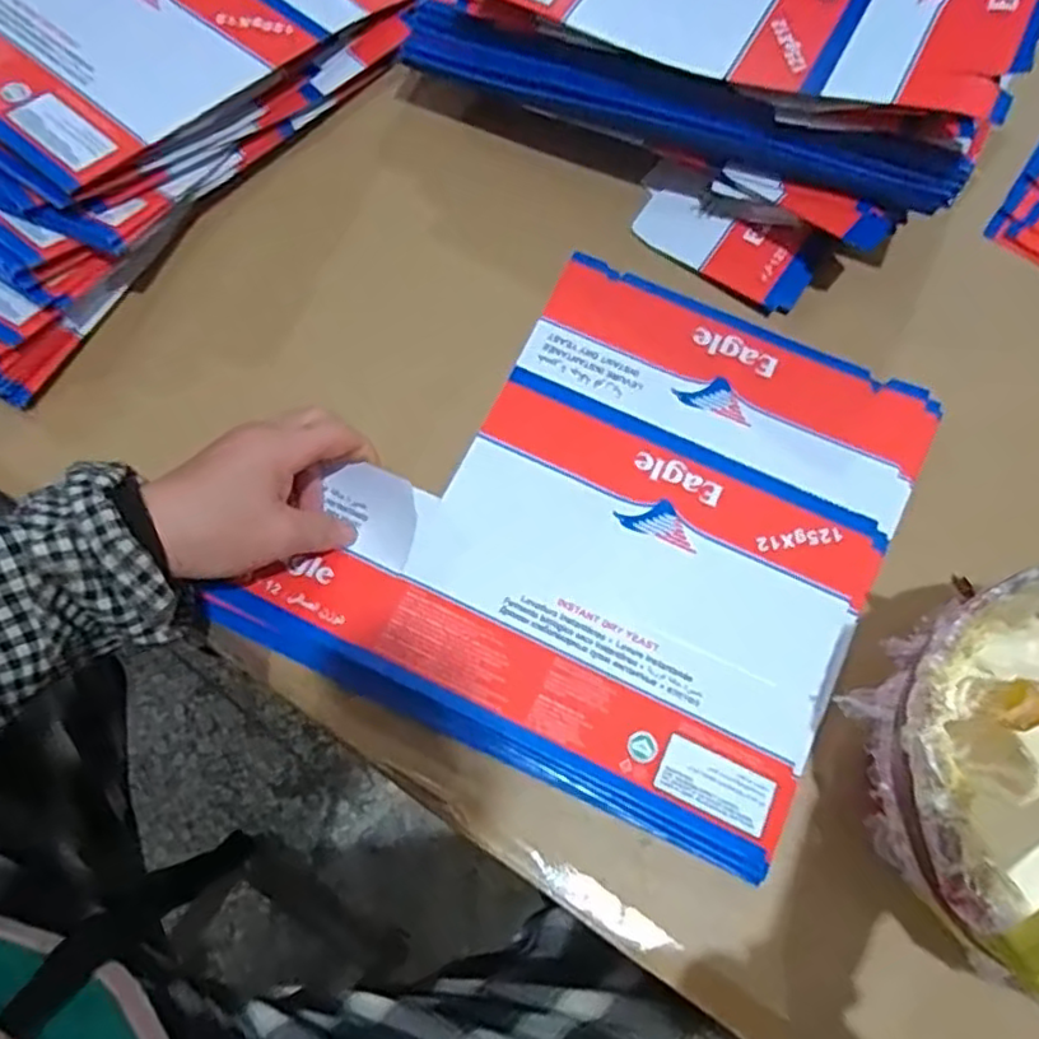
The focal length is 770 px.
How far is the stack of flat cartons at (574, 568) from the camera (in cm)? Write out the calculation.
Edge pixels: (209, 595), (771, 866)
Real size ≈ 35.8 cm
Size in the image = √((771 − 209)² + (866 − 595)²) = 624 px
Depth = focal length × real size / size in the image = 770 × 35.8 / 624 = 44.2 cm
